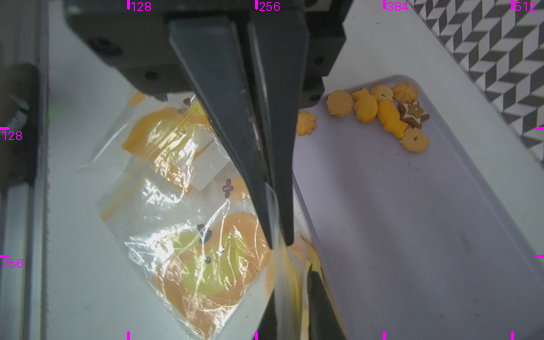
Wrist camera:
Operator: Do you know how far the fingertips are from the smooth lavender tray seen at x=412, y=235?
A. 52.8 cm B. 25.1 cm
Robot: B
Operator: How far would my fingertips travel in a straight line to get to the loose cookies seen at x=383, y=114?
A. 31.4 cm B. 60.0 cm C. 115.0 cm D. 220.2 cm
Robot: A
